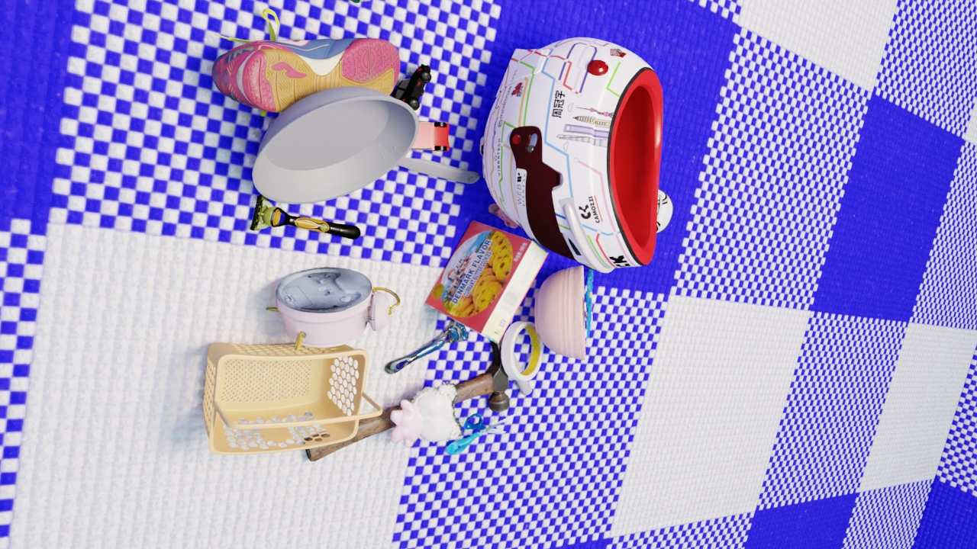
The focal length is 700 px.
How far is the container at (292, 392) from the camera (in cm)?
84.2
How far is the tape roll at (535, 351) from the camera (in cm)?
111.1
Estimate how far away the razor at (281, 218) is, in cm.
88.3
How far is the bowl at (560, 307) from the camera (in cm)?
109.8
